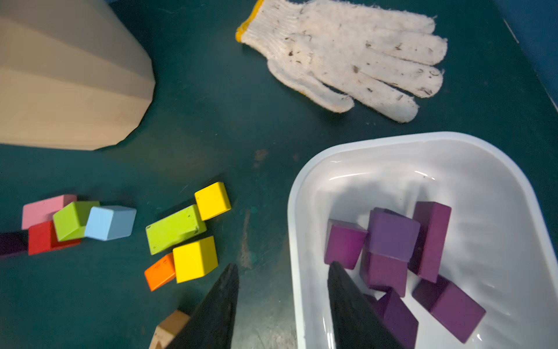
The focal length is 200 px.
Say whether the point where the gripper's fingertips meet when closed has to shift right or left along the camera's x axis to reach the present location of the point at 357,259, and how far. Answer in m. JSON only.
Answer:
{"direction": "right", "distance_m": 0.070}

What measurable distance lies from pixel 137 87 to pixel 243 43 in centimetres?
14.0

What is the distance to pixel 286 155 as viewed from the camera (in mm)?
223

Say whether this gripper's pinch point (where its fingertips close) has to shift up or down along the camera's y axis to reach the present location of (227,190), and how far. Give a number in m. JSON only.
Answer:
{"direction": "up", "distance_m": 0.023}

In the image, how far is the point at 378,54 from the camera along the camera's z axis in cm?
21.9

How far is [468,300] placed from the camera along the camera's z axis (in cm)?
15.0

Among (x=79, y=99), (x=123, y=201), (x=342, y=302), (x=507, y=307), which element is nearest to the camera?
(x=342, y=302)

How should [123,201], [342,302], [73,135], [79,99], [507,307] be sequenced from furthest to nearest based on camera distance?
[123,201] > [73,135] > [79,99] > [507,307] > [342,302]

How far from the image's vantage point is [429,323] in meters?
0.175

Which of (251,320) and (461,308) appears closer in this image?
(461,308)

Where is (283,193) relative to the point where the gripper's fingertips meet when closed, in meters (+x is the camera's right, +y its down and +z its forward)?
(0.004, -0.021, 0.121)

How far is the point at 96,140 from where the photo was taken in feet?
0.774

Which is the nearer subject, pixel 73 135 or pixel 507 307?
pixel 507 307

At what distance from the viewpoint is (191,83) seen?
0.258 meters

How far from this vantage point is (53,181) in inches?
10.37

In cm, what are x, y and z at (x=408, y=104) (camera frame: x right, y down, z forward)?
(13.6, -5.8, 20.6)

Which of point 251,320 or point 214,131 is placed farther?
point 214,131

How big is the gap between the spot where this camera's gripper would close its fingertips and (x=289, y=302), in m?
0.129

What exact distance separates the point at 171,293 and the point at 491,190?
0.310 metres

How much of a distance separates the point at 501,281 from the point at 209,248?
0.250 m

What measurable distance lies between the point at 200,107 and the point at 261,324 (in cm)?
24.0

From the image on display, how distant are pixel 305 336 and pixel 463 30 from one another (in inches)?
12.75

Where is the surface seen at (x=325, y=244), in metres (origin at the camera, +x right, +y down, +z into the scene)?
(0.046, 0.074, 0.195)

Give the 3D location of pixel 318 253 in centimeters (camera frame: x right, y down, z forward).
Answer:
(4.0, 8.4, 19.7)

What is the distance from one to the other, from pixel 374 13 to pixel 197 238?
317 millimetres

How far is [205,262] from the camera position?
19.3 centimetres

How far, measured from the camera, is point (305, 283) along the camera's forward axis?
0.158m
